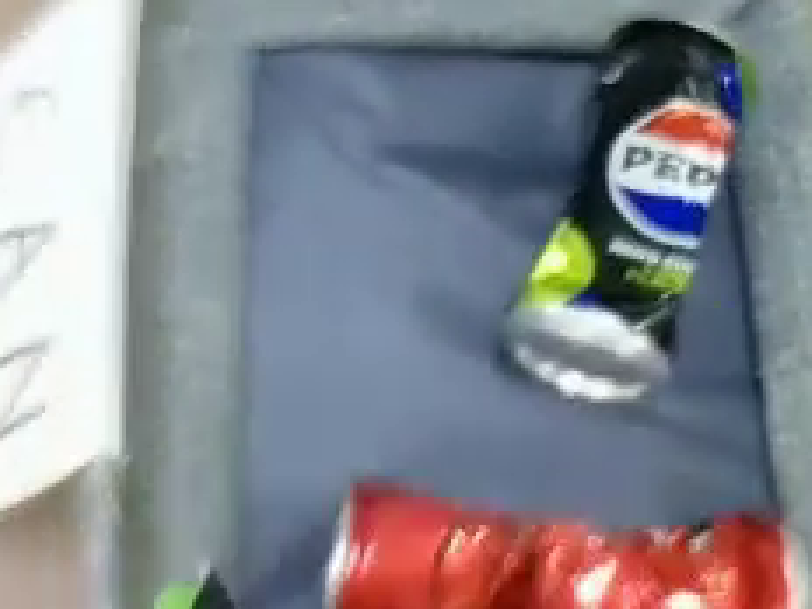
The camera depth at the black can at (596, 316) is 34.3 centimeters.
From the image, the width of the black can at (596, 316) is estimated at 3.9 centimeters.
From where the picture was taken, the red can at (446, 589) is about 31.4 centimeters away.
The true length of the black can at (596, 316), not its pixel size, is 11.6 centimeters.
